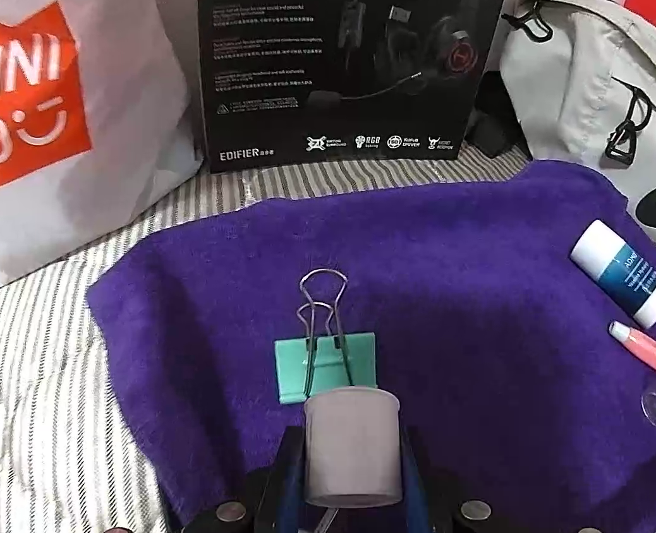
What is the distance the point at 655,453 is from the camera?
0.442 feet

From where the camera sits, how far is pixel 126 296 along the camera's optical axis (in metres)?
0.153

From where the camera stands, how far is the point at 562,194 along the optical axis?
24.5cm

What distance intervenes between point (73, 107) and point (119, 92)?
0.030 metres

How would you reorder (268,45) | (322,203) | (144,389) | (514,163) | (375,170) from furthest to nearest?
(514,163)
(375,170)
(268,45)
(322,203)
(144,389)

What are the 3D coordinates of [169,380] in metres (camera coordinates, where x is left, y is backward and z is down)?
(0.059, -0.131, 0.040)

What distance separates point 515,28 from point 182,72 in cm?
28.8

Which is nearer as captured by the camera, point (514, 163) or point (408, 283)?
point (408, 283)

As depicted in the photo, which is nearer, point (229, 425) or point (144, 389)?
point (144, 389)

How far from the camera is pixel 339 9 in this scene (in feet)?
0.700

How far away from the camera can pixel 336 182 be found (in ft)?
0.926

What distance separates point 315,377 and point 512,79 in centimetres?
32.6

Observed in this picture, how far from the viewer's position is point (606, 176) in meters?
0.255

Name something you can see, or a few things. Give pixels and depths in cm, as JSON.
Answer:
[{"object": "purple towel", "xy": [484, 280], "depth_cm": 21.3}, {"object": "grey cap", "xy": [352, 447], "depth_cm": 9.5}]

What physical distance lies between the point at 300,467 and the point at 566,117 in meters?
0.319

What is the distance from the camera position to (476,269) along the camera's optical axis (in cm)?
21.9

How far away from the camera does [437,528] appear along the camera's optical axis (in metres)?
0.064

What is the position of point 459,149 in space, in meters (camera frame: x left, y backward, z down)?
(-0.113, -0.320, -0.107)
